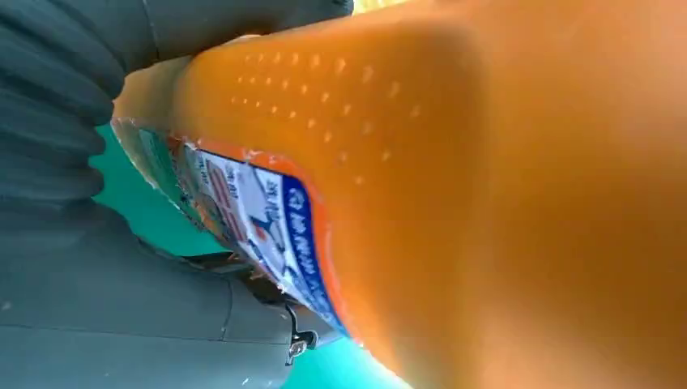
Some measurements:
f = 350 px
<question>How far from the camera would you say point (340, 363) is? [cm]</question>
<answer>About 39.0 cm</answer>
